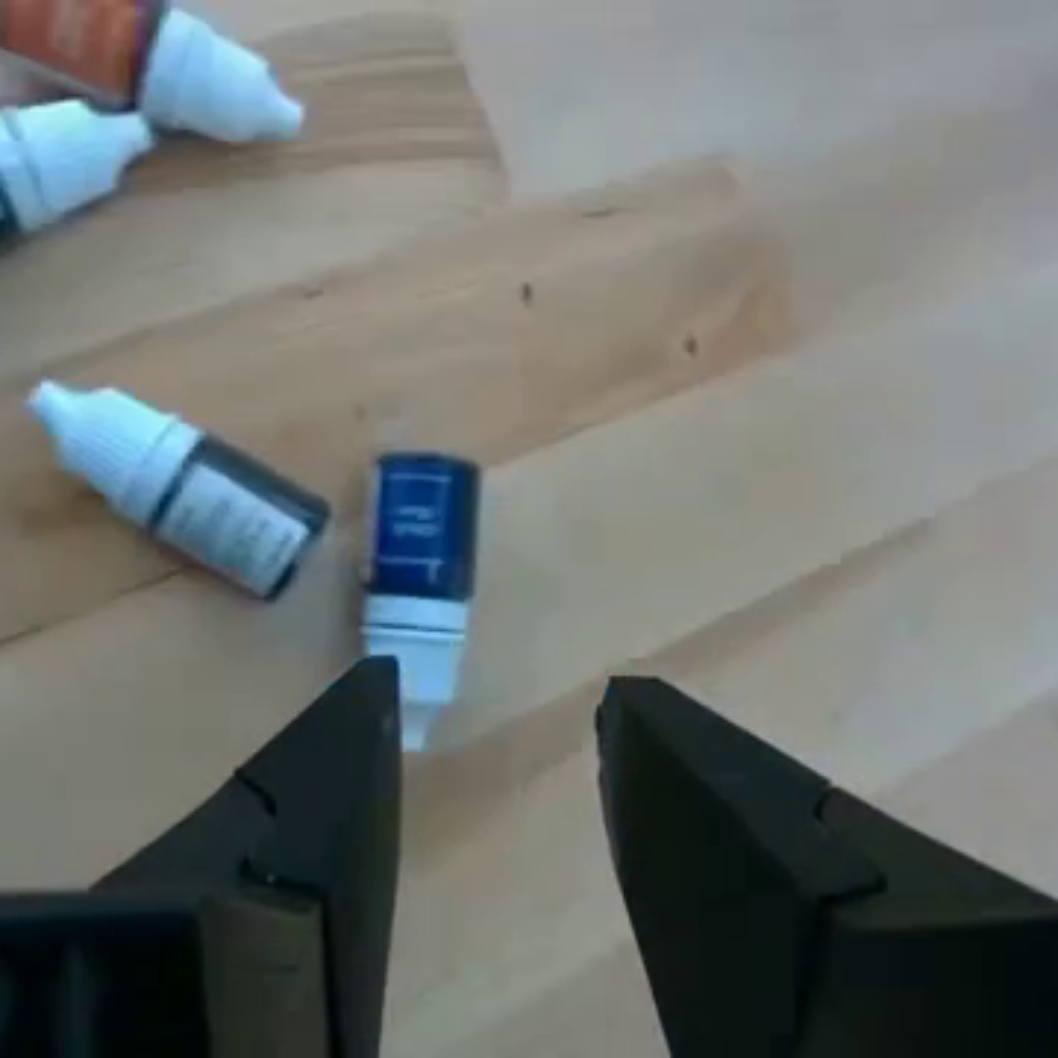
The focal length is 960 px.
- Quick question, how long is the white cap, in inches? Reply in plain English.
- Approximately 0.9 inches.
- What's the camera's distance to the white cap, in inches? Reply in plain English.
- Its depth is about 5.7 inches.
